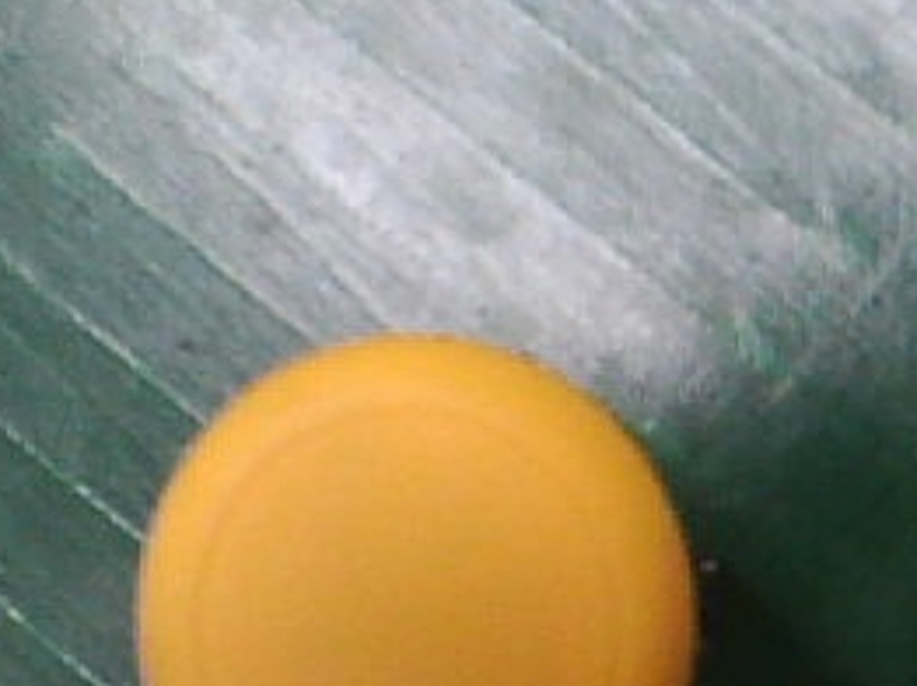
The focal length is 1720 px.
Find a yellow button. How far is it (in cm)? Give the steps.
Position in the image: (421, 610)
Endpoints: (138, 623), (694, 623)
Span in pixels = 694 − 138 = 556 px
True span ≈ 3.8 cm
Distance = focal length × true span / span in pixels = 1720 × 3.8 / 556 = 11.8 cm
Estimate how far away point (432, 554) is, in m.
0.11
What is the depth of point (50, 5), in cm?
19.7
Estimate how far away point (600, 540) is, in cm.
11.4
